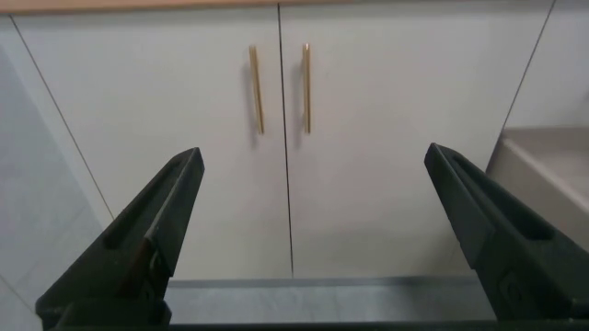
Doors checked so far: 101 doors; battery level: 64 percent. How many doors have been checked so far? 101 doors have been checked so far.
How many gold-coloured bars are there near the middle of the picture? Two bars
Camera distance of the cabinet doors seen at (275, 138) in centimetres? About 55.4 centimetres from the camera.
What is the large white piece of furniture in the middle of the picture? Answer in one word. Cabinet
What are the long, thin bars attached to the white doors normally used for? They are used to pull the doors open and closed.
